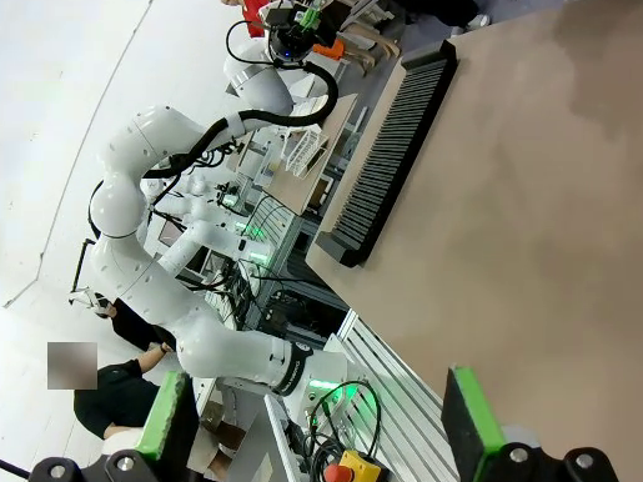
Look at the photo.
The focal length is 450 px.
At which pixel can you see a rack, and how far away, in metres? (x=391, y=154), 0.9 m
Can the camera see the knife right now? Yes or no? no
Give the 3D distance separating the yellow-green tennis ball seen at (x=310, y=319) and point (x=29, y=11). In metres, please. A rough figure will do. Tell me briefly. I can't spot any yellow-green tennis ball.
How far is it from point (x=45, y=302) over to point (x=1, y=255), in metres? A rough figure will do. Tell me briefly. roughly 0.9 m
